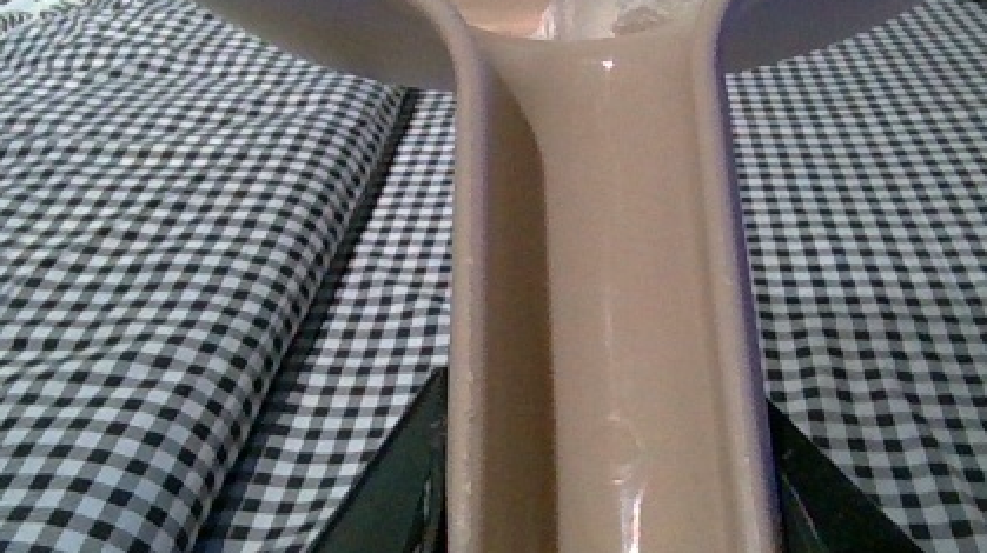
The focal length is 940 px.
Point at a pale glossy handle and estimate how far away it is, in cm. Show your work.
Position in the image: (613, 530)
Opposite edges: (453, 406), (758, 384)
Size in pixels = sqrt((758 - 453)^2 + (406 - 384)^2) = 306 px
Actual size: about 2.7 cm
Distance from the camera = focal length * actual size / size in pixels = 940 * 2.7 / 306 = 8.3 cm
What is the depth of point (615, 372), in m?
0.092
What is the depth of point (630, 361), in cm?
9.2
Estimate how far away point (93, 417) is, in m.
0.519
